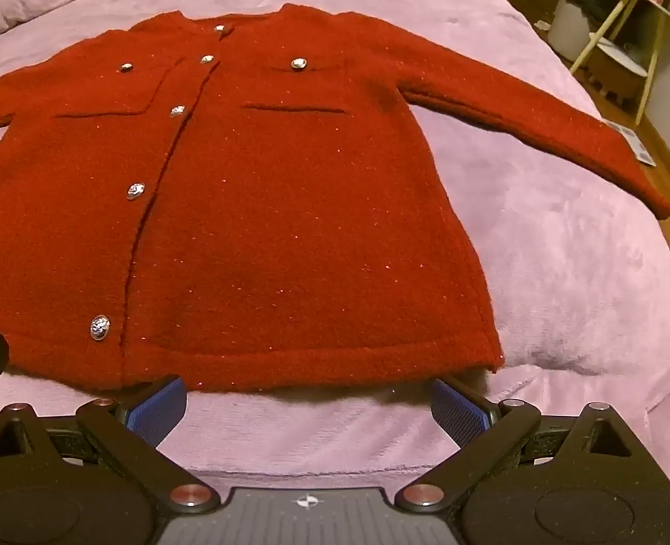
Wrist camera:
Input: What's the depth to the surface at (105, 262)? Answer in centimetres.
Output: 24.5
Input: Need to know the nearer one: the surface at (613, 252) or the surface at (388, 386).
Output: surface at (388, 386)
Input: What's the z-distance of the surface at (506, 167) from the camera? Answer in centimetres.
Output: 35.5
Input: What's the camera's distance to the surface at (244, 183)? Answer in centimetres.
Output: 29.8
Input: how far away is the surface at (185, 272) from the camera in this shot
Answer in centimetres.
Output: 25.2
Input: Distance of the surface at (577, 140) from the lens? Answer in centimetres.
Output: 39.6
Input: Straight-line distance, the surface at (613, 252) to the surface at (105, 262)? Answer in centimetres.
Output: 44.0
